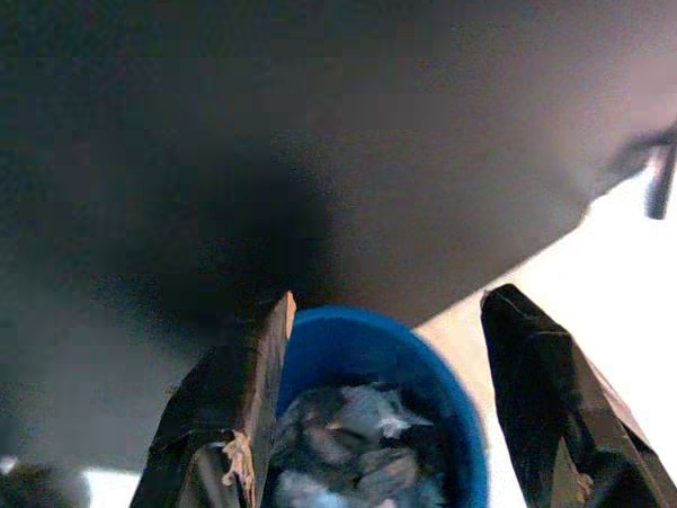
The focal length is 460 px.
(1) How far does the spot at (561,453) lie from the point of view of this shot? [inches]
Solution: roughly 2.6 in
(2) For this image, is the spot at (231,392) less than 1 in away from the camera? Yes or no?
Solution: no
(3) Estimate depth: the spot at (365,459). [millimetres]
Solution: roughly 443 mm
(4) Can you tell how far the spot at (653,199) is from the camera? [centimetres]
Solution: roughly 71.8 cm
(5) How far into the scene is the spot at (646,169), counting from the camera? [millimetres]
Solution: roughly 724 mm
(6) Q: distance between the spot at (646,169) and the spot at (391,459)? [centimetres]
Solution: roughly 61.9 cm
